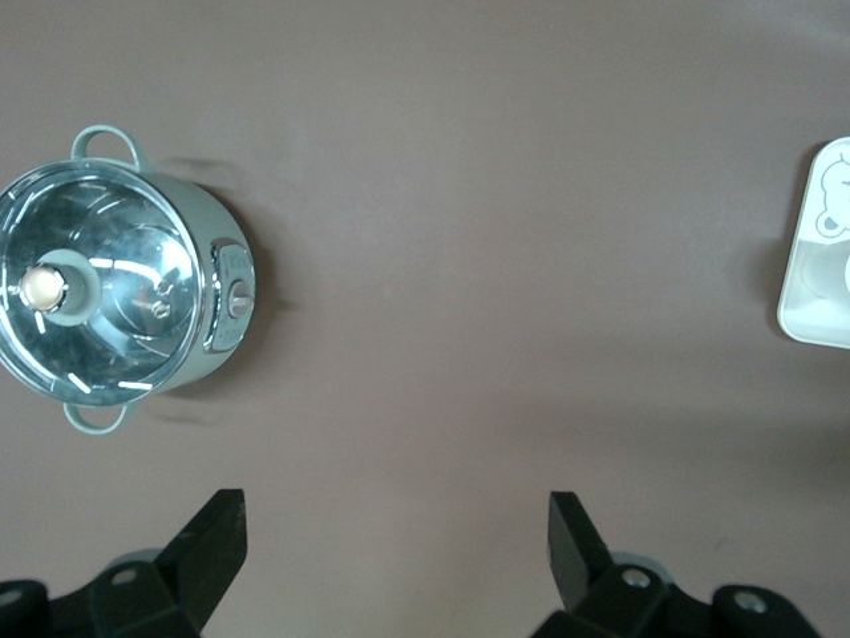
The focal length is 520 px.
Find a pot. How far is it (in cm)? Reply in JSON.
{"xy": [128, 285], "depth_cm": 57.9}
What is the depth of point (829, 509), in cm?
59.1
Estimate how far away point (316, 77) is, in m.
0.590
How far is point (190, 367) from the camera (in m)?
0.524
